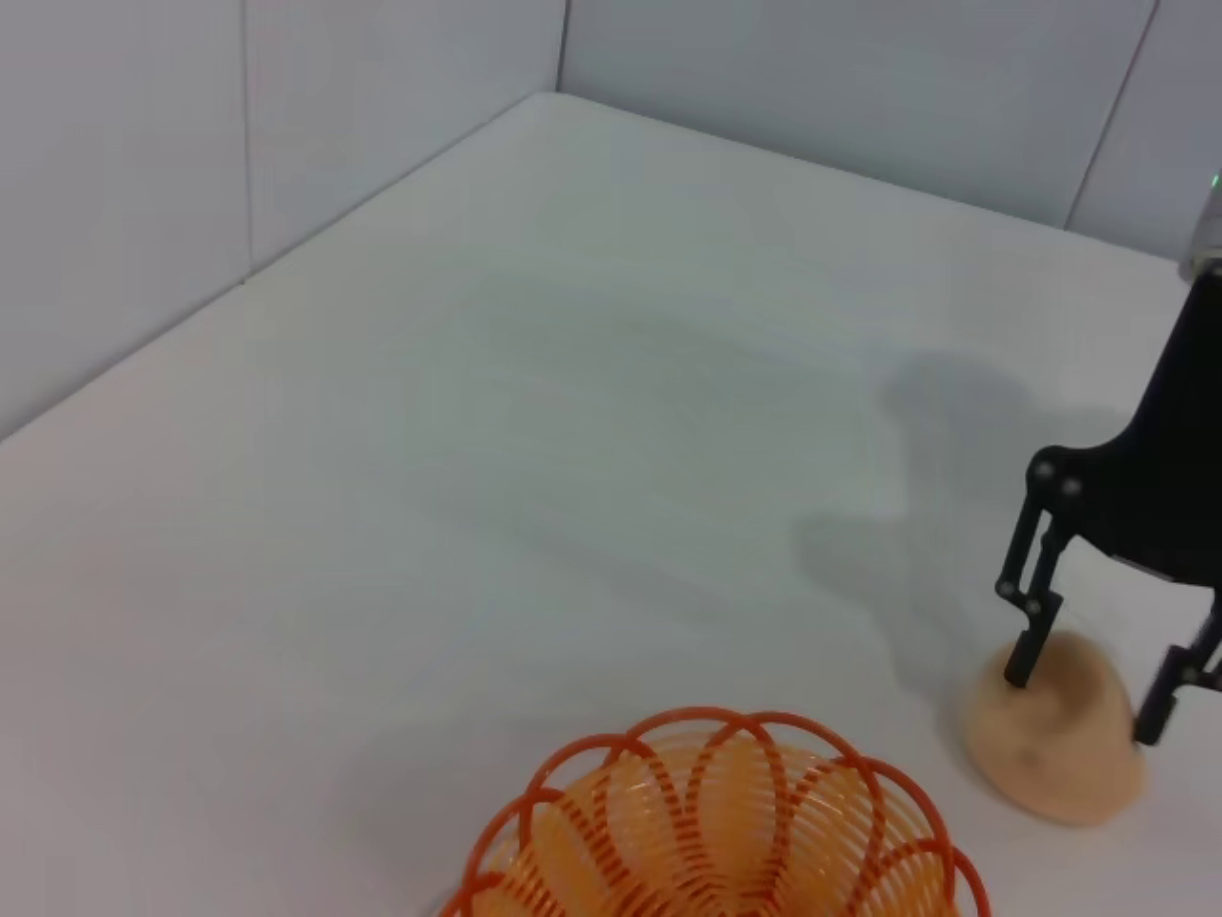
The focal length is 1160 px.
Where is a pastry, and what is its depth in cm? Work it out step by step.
Pixel: (1060, 755)
Edges: (967, 755), (1132, 714)
Span in pixels = √((1132 − 967)² + (755 − 714)²) = 170 px
Actual span ≈ 5.6 cm
Distance = focal length × actual span / span in pixels = 1160 × 5.6 / 170 = 38.2 cm
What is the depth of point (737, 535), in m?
0.487
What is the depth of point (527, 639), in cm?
42.2
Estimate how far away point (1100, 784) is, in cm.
38.9
